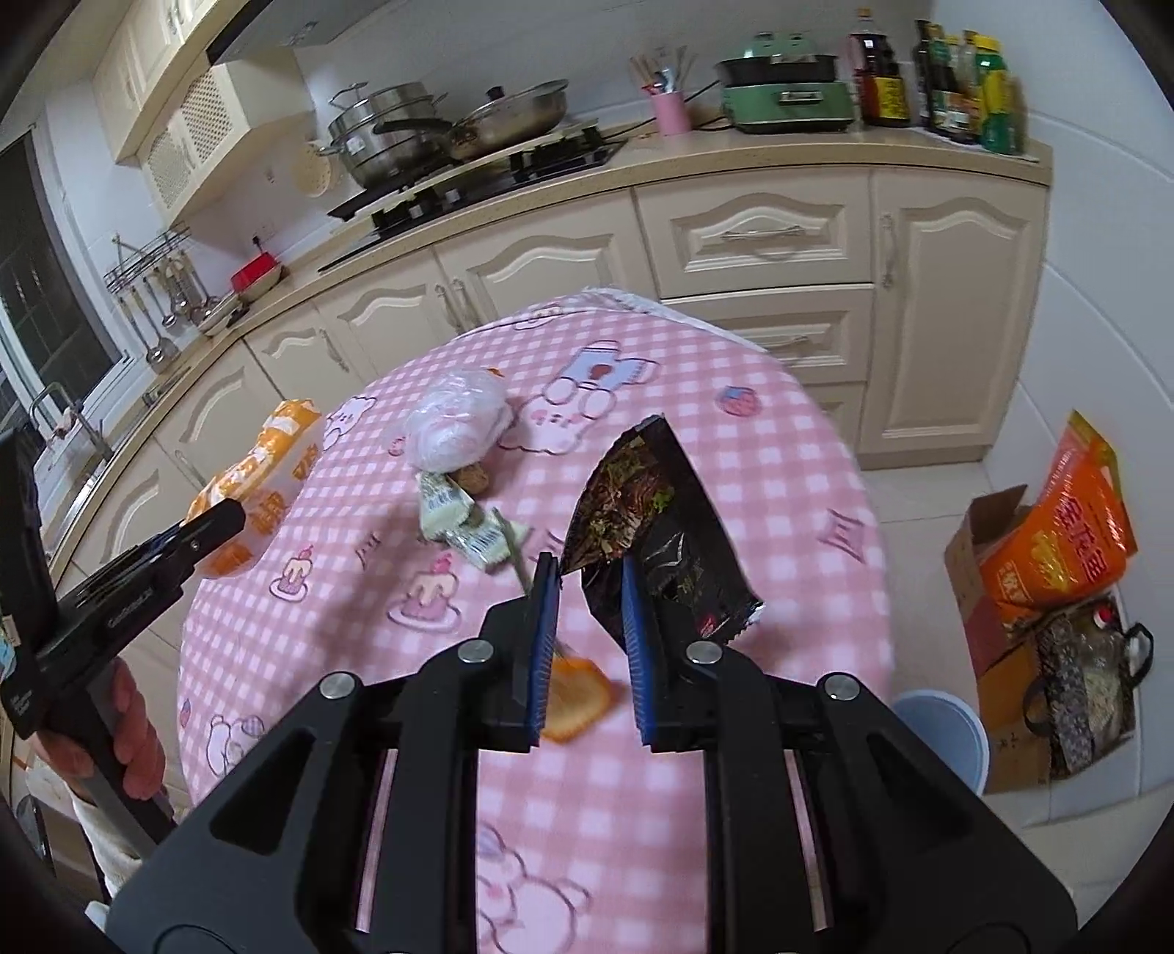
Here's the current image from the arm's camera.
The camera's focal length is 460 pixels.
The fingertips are 3 inches off the tabletop.
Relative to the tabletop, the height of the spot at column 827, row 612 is 0 inches.
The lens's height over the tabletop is 8 inches.
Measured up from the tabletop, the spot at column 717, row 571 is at 3 inches.
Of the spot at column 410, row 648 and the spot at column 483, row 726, the spot at column 483, row 726 is higher.
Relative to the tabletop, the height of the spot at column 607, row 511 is 4 inches.
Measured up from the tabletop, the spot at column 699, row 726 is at 4 inches.
